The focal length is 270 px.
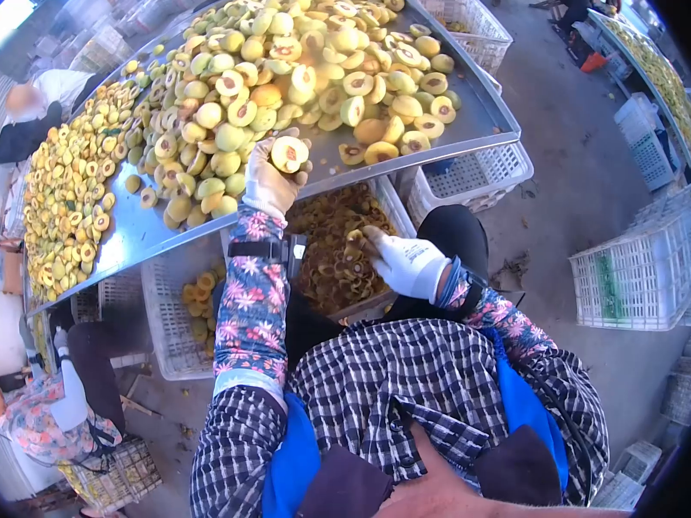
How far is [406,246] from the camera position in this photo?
37.5 cm

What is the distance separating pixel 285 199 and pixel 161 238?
0.388 meters

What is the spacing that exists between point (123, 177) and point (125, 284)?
51.2 cm

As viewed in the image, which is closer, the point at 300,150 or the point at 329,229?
the point at 300,150

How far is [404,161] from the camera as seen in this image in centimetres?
44.0

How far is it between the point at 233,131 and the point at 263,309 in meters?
0.357

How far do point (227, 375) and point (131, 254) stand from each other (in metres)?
0.545

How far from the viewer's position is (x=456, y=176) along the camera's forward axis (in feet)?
2.738

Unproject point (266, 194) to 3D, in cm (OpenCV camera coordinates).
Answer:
(-10.7, -8.8, 34.5)

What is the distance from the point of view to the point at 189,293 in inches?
30.73

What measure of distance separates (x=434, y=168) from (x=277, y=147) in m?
0.654

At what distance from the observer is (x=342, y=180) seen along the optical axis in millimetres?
445

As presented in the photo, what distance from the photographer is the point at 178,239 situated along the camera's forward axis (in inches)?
18.78

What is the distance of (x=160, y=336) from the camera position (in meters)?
0.643

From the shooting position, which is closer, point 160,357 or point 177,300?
point 160,357

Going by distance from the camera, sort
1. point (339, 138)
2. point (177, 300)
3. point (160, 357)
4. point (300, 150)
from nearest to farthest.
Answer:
1. point (300, 150)
2. point (339, 138)
3. point (160, 357)
4. point (177, 300)

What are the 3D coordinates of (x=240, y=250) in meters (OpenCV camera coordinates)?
(-0.142, -0.011, 0.340)

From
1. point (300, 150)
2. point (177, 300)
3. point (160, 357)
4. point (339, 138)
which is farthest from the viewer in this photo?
point (177, 300)

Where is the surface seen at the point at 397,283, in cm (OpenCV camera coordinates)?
(7.5, 3.6, 37.7)

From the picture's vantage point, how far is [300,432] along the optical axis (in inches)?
8.36

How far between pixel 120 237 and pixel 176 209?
11.94 inches

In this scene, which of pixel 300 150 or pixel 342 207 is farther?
pixel 342 207

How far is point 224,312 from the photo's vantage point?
32.5 cm
